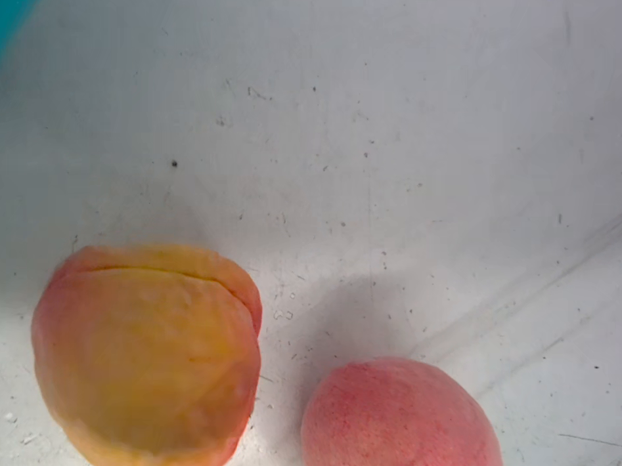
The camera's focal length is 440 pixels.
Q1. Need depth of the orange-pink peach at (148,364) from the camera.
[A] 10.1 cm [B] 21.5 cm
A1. A

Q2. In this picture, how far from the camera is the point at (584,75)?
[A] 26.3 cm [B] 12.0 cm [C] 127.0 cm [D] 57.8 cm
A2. A

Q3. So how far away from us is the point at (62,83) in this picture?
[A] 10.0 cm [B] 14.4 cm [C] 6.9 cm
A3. B

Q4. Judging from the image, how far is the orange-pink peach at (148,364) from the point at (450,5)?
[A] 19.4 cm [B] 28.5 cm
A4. A

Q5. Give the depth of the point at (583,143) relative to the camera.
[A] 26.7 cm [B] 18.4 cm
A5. A

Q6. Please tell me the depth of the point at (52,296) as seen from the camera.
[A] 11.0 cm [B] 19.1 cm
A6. A

